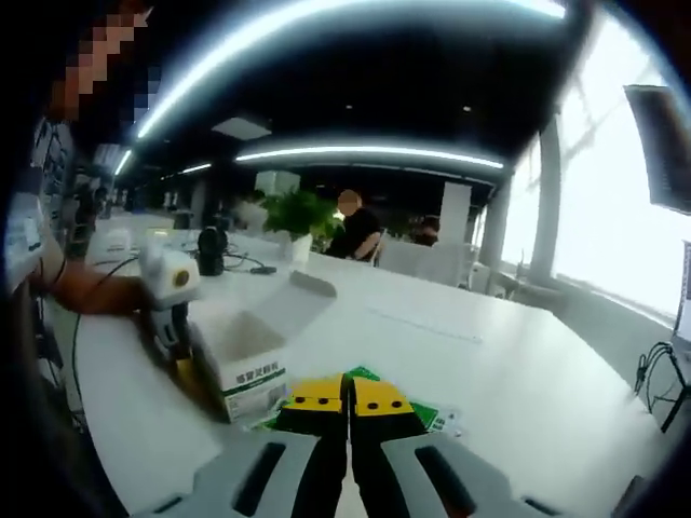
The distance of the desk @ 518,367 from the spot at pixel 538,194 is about three hundred centimetres.
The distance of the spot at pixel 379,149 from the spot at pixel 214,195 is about three hundred sixty centimetres.
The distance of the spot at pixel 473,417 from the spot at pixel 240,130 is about four hundred forty-one centimetres.
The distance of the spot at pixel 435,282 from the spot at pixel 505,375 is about eighty-seven centimetres.
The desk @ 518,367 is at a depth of thirty-three centimetres.
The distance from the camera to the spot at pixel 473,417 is twenty-one centimetres.
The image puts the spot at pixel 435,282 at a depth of one hundred sixteen centimetres.
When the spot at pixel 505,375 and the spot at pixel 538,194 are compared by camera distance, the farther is the spot at pixel 538,194.
